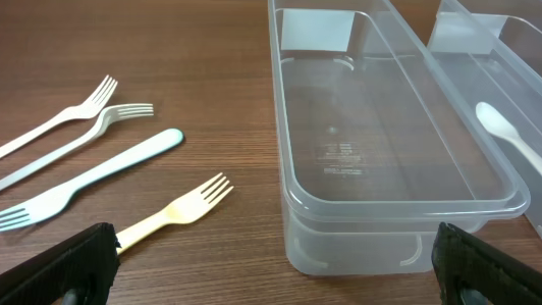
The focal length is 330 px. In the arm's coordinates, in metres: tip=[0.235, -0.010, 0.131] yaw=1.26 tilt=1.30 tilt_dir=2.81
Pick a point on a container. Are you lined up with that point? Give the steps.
Container: pixel (394, 165)
Going straight down, the gripper lands: below the picture
Offset right in the picture ≈ 0.120 m
Offset up in the picture ≈ 0.158 m
Picture right, in the arm's axes = (cos(yaw), sin(yaw)) = (cos(1.26), sin(1.26)) = (0.306, 0.952)
Picture up, in the arm's axes = (-sin(yaw), cos(yaw)) = (-0.952, 0.306)
Move = offset right × picture right + offset up × picture up = 0.120 × (0.306, 0.952) + 0.158 × (-0.952, 0.306) = (-0.114, 0.163) m
Target = tip + move = (0.235, -0.010) + (-0.114, 0.163) = (0.121, 0.153) m
Distance to move = √((-0.114)² + 0.163²) = 0.199 m
Lined up (within 0.02 m)? 0.199 ≥ 0.02, so no
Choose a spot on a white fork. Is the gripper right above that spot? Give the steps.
White fork: pixel (87, 110)
Going straight down, the gripper lands: below the picture
Offset right in the picture ≈ -0.189 m
Offset up in the picture ≈ 0.211 m
Picture right, in the arm's axes = (cos(yaw), sin(yaw)) = (cos(1.26), sin(1.26)) = (0.306, 0.952)
Picture up, in the arm's axes = (-sin(yaw), cos(yaw)) = (-0.952, 0.306)
Move = offset right × picture right + offset up × picture up = -0.189 × (0.306, 0.952) + 0.211 × (-0.952, 0.306) = (-0.259, -0.115) m
Target = tip + move = (0.235, -0.010) + (-0.259, -0.115) = (-0.024, -0.125) m
Distance to move = √((-0.259)² + (-0.115)²) = 0.283 m
Lined up (within 0.02 m)? 0.283 ≥ 0.02, so no
